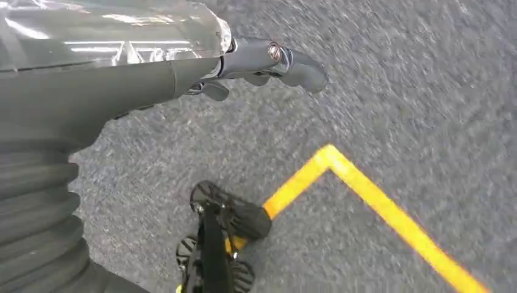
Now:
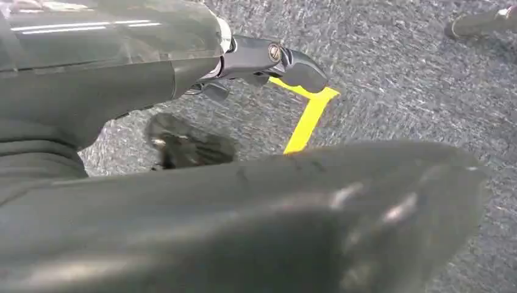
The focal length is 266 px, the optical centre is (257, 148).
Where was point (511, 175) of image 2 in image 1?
out of view
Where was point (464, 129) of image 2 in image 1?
out of view
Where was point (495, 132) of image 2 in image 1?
out of view
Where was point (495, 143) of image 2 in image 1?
out of view
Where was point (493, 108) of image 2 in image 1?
out of view
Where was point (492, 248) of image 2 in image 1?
out of view
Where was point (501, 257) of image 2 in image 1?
out of view
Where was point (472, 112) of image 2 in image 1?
out of view
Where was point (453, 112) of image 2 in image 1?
out of view
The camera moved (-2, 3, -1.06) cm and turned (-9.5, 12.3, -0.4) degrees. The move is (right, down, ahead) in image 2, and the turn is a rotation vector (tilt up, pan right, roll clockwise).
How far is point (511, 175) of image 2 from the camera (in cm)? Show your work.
Same point in image 1: out of view, so can't triangulate
Estimated depth ≈ 73.5 cm
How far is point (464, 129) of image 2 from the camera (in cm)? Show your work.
Same point in image 1: out of view, so can't triangulate
Estimated depth ≈ 69.6 cm
